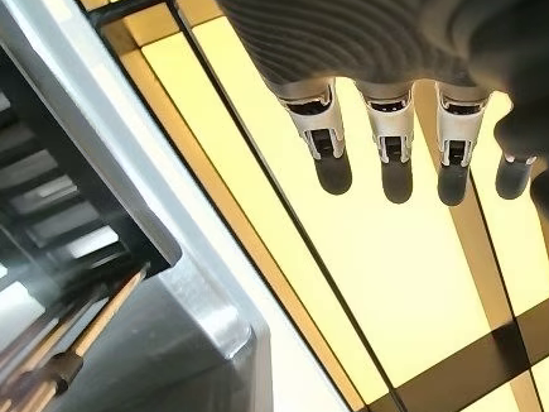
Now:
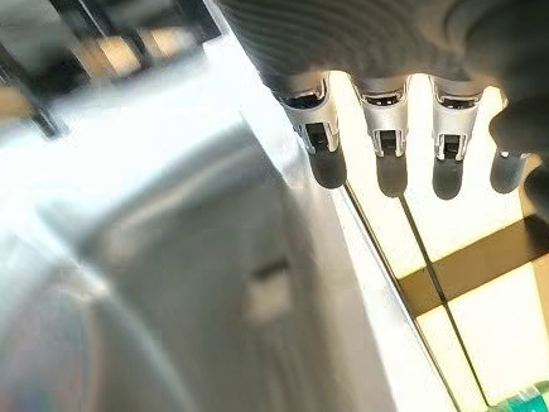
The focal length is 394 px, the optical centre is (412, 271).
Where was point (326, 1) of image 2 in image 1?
on the gripper
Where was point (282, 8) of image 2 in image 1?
on the gripper
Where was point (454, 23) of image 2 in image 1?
on the gripper
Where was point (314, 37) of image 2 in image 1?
on the gripper
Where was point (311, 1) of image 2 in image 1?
on the gripper
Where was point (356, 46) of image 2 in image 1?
on the gripper
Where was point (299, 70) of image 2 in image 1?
on the gripper
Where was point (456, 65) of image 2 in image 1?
on the gripper
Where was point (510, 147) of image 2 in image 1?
on the gripper
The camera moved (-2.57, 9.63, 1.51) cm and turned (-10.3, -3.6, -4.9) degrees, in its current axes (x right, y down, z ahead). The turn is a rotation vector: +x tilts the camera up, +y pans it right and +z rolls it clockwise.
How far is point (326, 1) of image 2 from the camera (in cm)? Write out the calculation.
In image 1: it moves with the camera, so can't triangulate
Depth by eye ≈ 6.8 cm
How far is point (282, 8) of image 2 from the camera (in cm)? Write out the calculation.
In image 1: it moves with the camera, so can't triangulate
Depth by eye ≈ 7.1 cm
